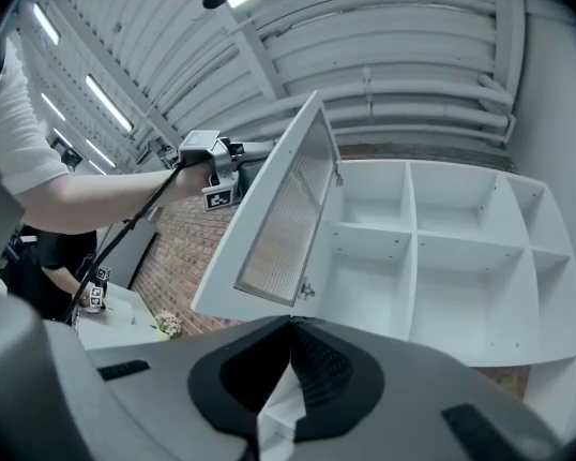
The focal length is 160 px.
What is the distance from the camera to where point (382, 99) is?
32.22 inches

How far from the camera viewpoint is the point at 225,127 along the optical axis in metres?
1.376

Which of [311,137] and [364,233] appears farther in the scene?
[364,233]

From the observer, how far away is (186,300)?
1010 millimetres

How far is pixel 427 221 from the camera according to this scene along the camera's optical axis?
1.955ft

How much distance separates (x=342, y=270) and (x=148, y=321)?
4.782 ft

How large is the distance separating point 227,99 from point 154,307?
7.373ft

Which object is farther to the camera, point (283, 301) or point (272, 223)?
point (283, 301)

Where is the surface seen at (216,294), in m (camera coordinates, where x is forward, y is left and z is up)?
(0.198, 0.096, -0.085)

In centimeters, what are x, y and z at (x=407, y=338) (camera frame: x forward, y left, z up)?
(26.6, -26.4, -23.7)

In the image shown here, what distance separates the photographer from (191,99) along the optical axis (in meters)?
1.544

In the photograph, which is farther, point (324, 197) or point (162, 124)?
point (162, 124)

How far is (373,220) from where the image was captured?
70.5cm

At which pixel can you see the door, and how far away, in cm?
(278, 223), 31.0 cm

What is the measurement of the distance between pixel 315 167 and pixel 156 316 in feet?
4.284

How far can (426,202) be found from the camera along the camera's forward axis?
62.0 cm

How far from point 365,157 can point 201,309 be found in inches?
50.01

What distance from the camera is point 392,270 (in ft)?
1.822
